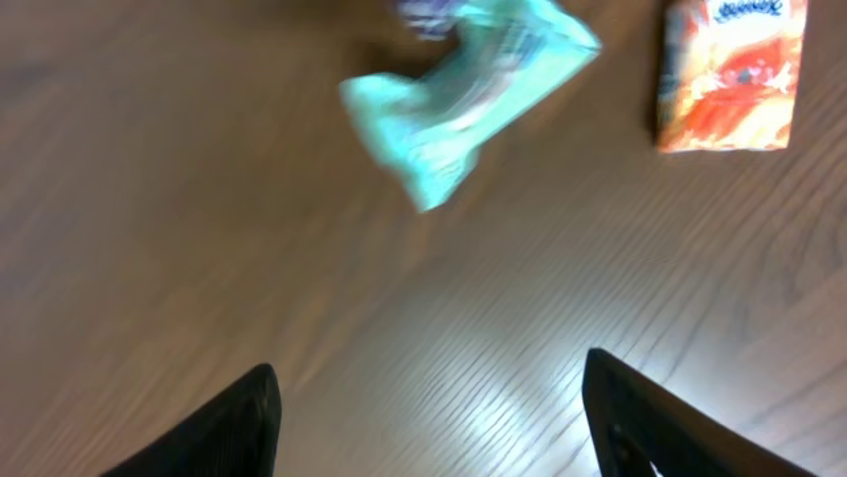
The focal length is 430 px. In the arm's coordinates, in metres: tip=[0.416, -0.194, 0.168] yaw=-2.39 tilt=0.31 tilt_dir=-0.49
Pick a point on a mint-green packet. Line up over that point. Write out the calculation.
Mint-green packet: at (425, 119)
Going straight down, the gripper lands at: (450, 257)
Gap right in the image ~ -0.010 m
Gap up in the image ~ 0.075 m
Image right, in the arm's axes = (cos(yaw), sin(yaw)) = (cos(-2.39), sin(-2.39)) = (-0.731, -0.683)
Image up, in the arm's axes = (-sin(yaw), cos(yaw)) = (0.683, -0.731)
Move = gap right * image right + gap up * image up = -0.010 * (-0.731, -0.683) + 0.075 * (0.683, -0.731) = (0.059, -0.048) m
Goal = tip + move = (0.416, -0.194) + (0.059, -0.048) = (0.475, -0.242) m
Length of the move = sqrt(0.059**2 + (-0.048)**2) = 0.076 m
Lined up before the move (within 0.02 m)? 0.076 >= 0.02, so no
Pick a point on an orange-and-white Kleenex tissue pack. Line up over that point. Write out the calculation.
Orange-and-white Kleenex tissue pack: at (733, 39)
Going straight down, the gripper lands at: (450, 257)
Gap right in the image ~ 0.132 m
Gap up in the image ~ 0.112 m
Image right, in the arm's axes = (cos(yaw), sin(yaw)) = (cos(-2.39), sin(-2.39)) = (-0.731, -0.683)
Image up, in the arm's axes = (-sin(yaw), cos(yaw)) = (0.683, -0.731)
Move = gap right * image right + gap up * image up = 0.132 * (-0.731, -0.683) + 0.112 * (0.683, -0.731) = (-0.020, -0.172) m
Goal = tip + move = (0.416, -0.194) + (-0.020, -0.172) = (0.396, -0.366) m
Length of the move = sqrt((-0.020)**2 + (-0.172)**2) = 0.173 m
Lined up before the move (within 0.02 m)? 0.173 >= 0.02, so no
